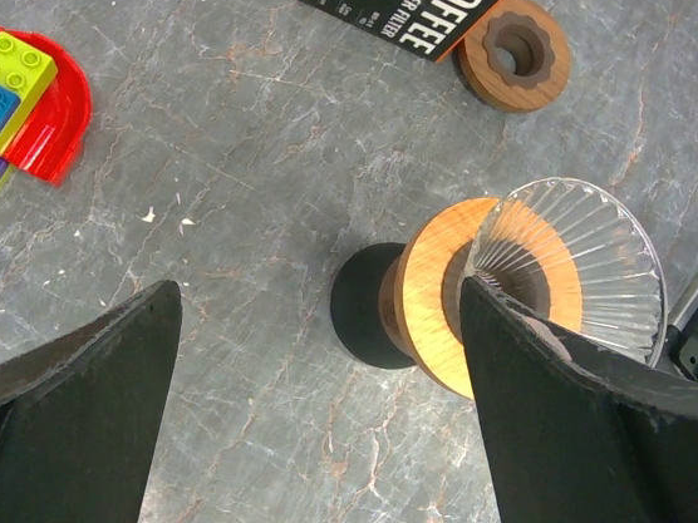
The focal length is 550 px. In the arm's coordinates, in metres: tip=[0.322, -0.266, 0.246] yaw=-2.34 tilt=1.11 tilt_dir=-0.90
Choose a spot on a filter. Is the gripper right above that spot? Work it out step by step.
Filter: pixel (561, 247)
Where the gripper would land: (234, 321)
Error right in the image ≈ 0.144 m
Error up in the image ≈ 0.031 m
Image right, in the arm's axes = (cos(yaw), sin(yaw)) = (cos(-2.34), sin(-2.34)) = (-0.696, -0.718)
Image up, in the arm's axes = (-sin(yaw), cos(yaw)) = (0.718, -0.696)
Move = error right × image right + error up × image up = 0.144 × (-0.696, -0.718) + 0.031 × (0.718, -0.696) = (-0.078, -0.125) m
Goal = tip + move = (0.322, -0.266) + (-0.078, -0.125) = (0.244, -0.391) m
Length of the move = √((-0.078)² + (-0.125)²) = 0.147 m
Lined up (within 0.02 m)? 0.147 ≥ 0.02, so no
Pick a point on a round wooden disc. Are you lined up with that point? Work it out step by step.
Round wooden disc: pixel (510, 95)
Where the gripper would land: (234, 321)
Error right in the image ≈ 0.209 m
Error up in the image ≈ 0.176 m
Image right, in the arm's axes = (cos(yaw), sin(yaw)) = (cos(-2.34), sin(-2.34)) = (-0.696, -0.718)
Image up, in the arm's axes = (-sin(yaw), cos(yaw)) = (0.718, -0.696)
Move = error right × image right + error up × image up = 0.209 × (-0.696, -0.718) + 0.176 × (0.718, -0.696) = (-0.019, -0.273) m
Goal = tip + move = (0.322, -0.266) + (-0.019, -0.273) = (0.303, -0.539) m
Length of the move = √((-0.019)² + (-0.273)²) = 0.274 m
Lined up (within 0.02 m)? 0.274 ≥ 0.02, so no
